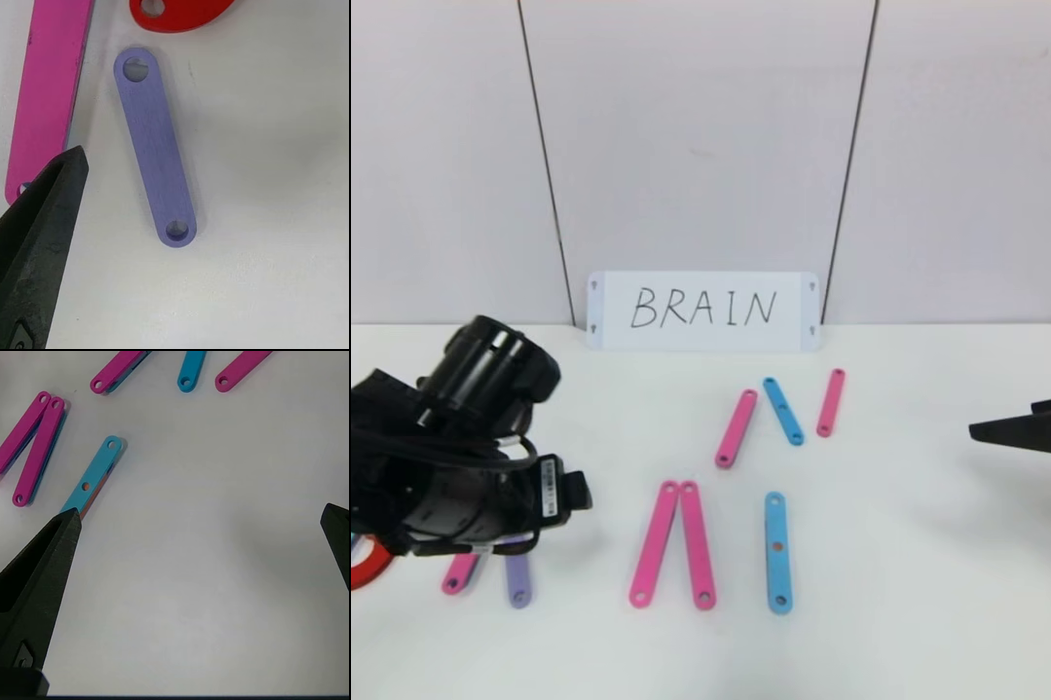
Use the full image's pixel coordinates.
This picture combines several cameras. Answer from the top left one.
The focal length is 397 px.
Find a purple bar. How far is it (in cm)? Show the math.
Location: (156, 147)
Edge pixels: (131, 47), (180, 247)
Apparent span = sqrt((180 - 131)^2 + (247 - 47)^2) = 206 px
True span: about 8.8 cm
Distance from the camera = focal length * true span / apparent span = 397 * 8.8 / 206 = 17.0 cm
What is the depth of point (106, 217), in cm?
17.7
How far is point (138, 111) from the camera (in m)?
0.164
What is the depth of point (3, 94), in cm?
16.0
